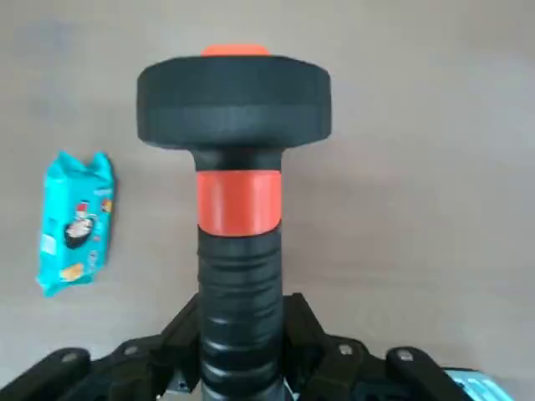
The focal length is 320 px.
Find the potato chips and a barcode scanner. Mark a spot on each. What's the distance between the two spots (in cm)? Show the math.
Potato chips: at (73, 220), depth: about 27.6 cm
Barcode scanner: at (236, 209), depth: about 9.2 cm
Difference across the image: about 16.0 cm
Depth difference = 27.6 - 9.2 = 18.4 cm
Distance = sqrt(difference across the image^2 + depth difference^2) = sqrt(16.0^2 + 18.4^2) = 24.4 cm
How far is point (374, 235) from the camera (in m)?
0.345
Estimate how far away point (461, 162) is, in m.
0.333
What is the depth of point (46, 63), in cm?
28.8
